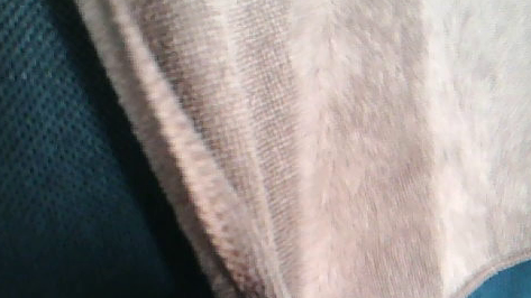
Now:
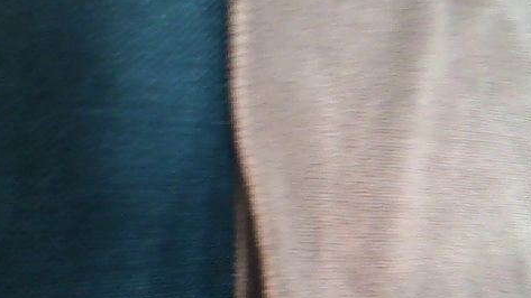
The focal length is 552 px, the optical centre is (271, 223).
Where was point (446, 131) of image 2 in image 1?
out of view
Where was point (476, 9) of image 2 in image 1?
out of view
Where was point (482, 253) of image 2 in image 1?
out of view
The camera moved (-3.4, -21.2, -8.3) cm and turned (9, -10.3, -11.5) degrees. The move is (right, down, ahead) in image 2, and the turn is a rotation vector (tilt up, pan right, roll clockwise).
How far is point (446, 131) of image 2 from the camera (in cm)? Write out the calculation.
Same point in image 1: out of view, so can't triangulate
Estimated depth ~ 20.6 cm
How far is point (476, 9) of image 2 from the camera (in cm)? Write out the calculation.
Same point in image 1: out of view, so can't triangulate
Estimated depth ~ 20.9 cm
